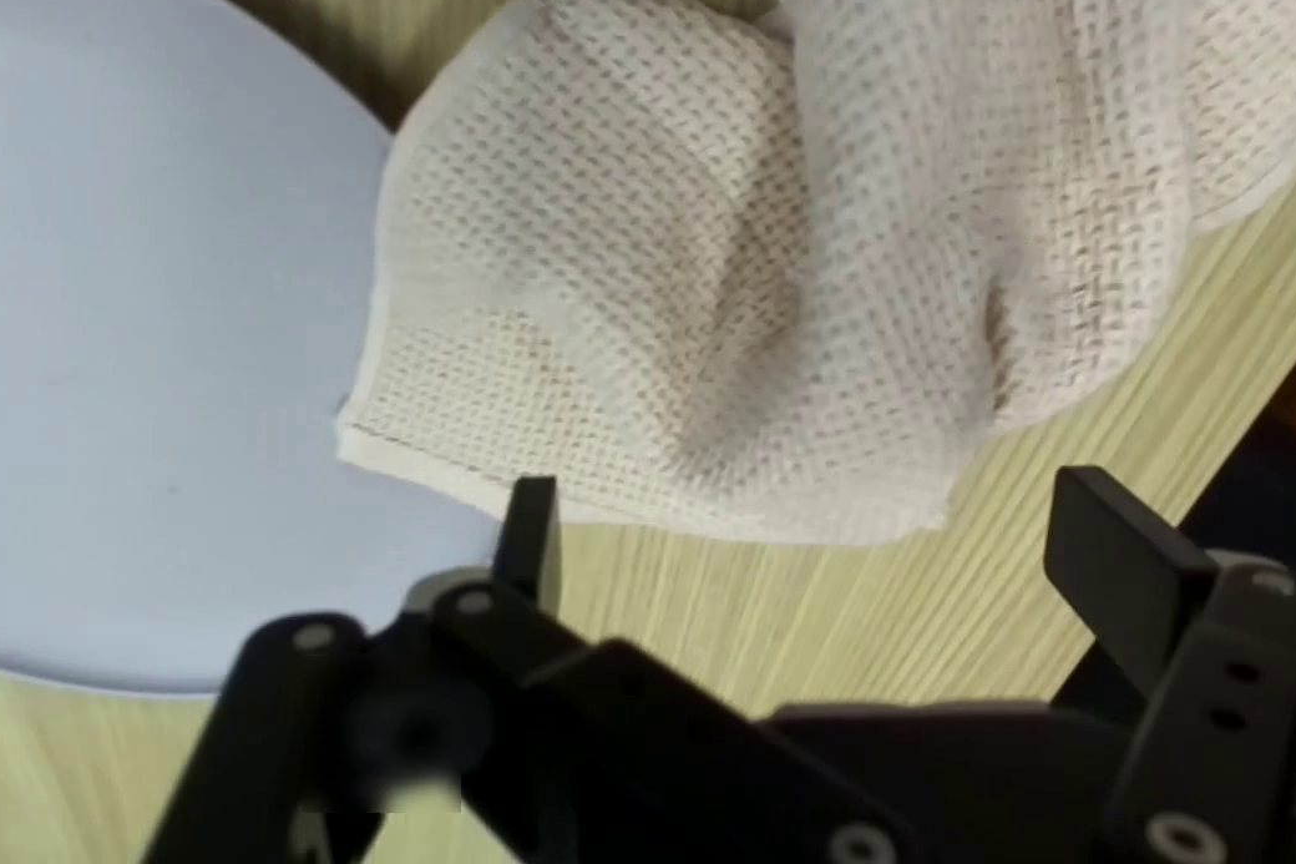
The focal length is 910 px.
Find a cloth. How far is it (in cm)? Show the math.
Pixel: (626, 251)
Opposite edges: (375, 256), (1183, 256)
Size in the image = 1183 − 375 = 808 px
Physical size ≈ 19.8 cm
Depth = focal length × physical size / size in the image = 910 × 19.8 / 808 = 22.3 cm
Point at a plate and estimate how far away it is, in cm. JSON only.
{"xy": [90, 326], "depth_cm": 25.6}
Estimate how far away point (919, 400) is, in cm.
21.0
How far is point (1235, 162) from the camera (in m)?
0.23
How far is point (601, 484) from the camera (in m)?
0.28
